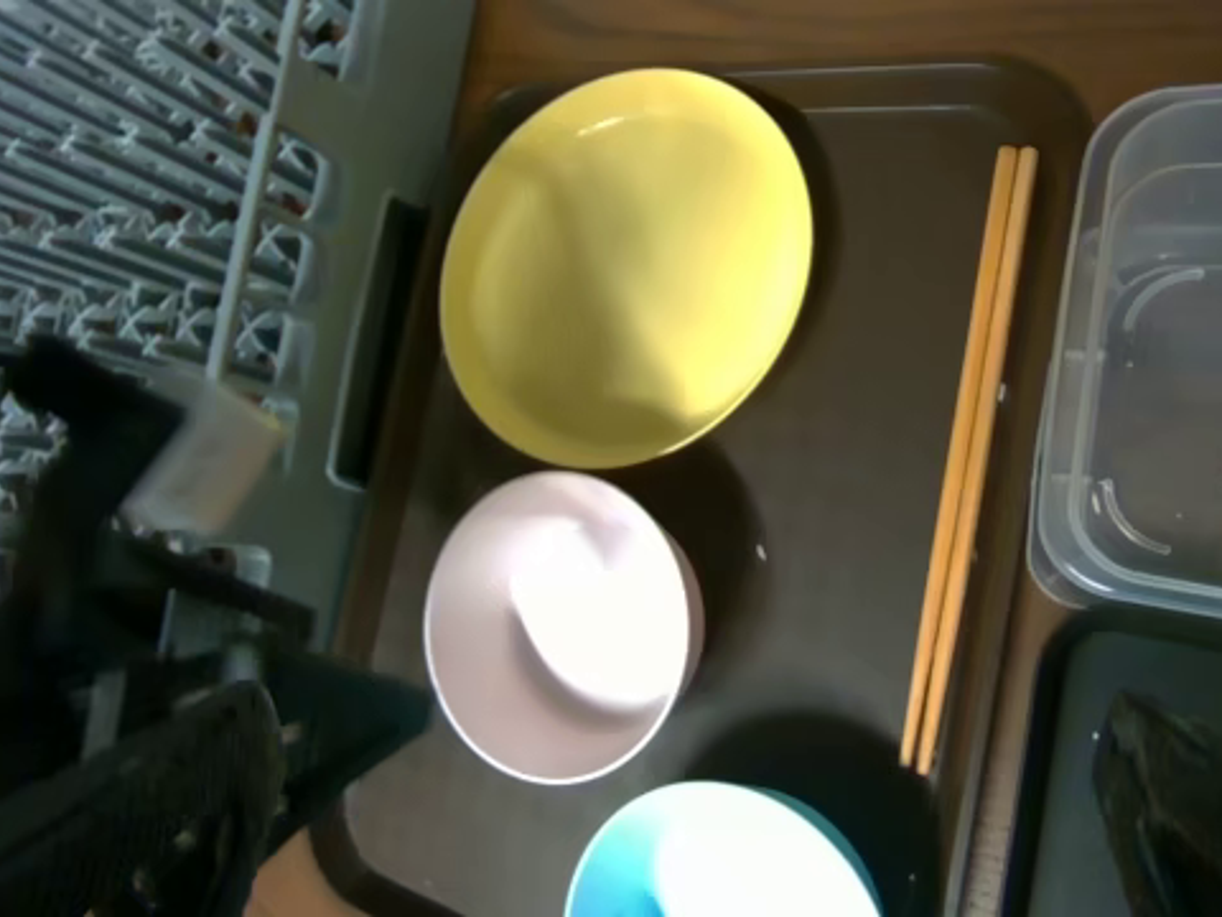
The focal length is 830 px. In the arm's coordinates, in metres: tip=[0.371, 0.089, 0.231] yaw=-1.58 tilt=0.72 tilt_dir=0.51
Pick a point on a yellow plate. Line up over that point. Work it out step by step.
Yellow plate: pixel (625, 268)
Where the gripper would land: (933, 657)
Offset right in the image ≈ -0.131 m
Offset up in the image ≈ 0.173 m
Image right, in the arm's axes = (cos(yaw), sin(yaw)) = (cos(-1.58), sin(-1.58)) = (-0.009, -1.000)
Image up, in the arm's axes = (-sin(yaw), cos(yaw)) = (1.000, -0.009)
Move = offset right × image right + offset up × image up = -0.131 × (-0.009, -1.000) + 0.173 × (1.000, -0.009) = (0.174, 0.129) m
Target = tip + move = (0.371, 0.089) + (0.174, 0.129) = (0.545, 0.218) m
Length of the move = √(0.174² + 0.129²) = 0.217 m
Lined up before the move (within 0.02 m)? 0.217 ≥ 0.02, so no
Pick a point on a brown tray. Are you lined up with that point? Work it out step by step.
Brown tray: pixel (795, 500)
Where the gripper would land: (933, 657)
Offset right in the image ≈ -0.053 m
Offset up in the image ≈ 0.061 m
Image right, in the arm's axes = (cos(yaw), sin(yaw)) = (cos(-1.58), sin(-1.58)) = (-0.009, -1.000)
Image up, in the arm's axes = (-sin(yaw), cos(yaw)) = (1.000, -0.009)
Move = offset right × image right + offset up × image up = -0.053 × (-0.009, -1.000) + 0.061 × (1.000, -0.009) = (0.061, 0.052) m
Target = tip + move = (0.371, 0.089) + (0.061, 0.052) = (0.432, 0.141) m
Length of the move = √(0.061² + 0.052²) = 0.080 m
Lined up (within 0.02 m)? 0.080 ≥ 0.02, so no
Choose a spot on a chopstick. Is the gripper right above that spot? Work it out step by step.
Chopstick: pixel (1017, 161)
Where the gripper would land: (933, 657)
Offset right in the image ≈ 0.041 m
Offset up in the image ≈ 0.188 m
Image right, in the arm's axes = (cos(yaw), sin(yaw)) = (cos(-1.58), sin(-1.58)) = (-0.009, -1.000)
Image up, in the arm's axes = (-sin(yaw), cos(yaw)) = (1.000, -0.009)
Move = offset right × image right + offset up × image up = 0.041 × (-0.009, -1.000) + 0.188 × (1.000, -0.009) = (0.188, -0.043) m
Target = tip + move = (0.371, 0.089) + (0.188, -0.043) = (0.559, 0.046) m
Length of the move = √(0.188² + (-0.043)²) = 0.193 m
Lined up (within 0.02 m)? 0.193 ≥ 0.02, so no
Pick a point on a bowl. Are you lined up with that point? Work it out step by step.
Bowl: pixel (563, 602)
Where the gripper would land: (933, 657)
Offset right in the image ≈ -0.157 m
Offset up in the image ≈ 0.020 m
Image right, in the arm's axes = (cos(yaw), sin(yaw)) = (cos(-1.58), sin(-1.58)) = (-0.009, -1.000)
Image up, in the arm's axes = (-sin(yaw), cos(yaw)) = (1.000, -0.009)
Move = offset right × image right + offset up × image up = -0.157 × (-0.009, -1.000) + 0.020 × (1.000, -0.009) = (0.021, 0.157) m
Target = tip + move = (0.371, 0.089) + (0.021, 0.157) = (0.392, 0.246) m
Length of the move = √(0.021² + 0.157²) = 0.158 m
Lined up (within 0.02 m)? 0.158 ≥ 0.02, so no
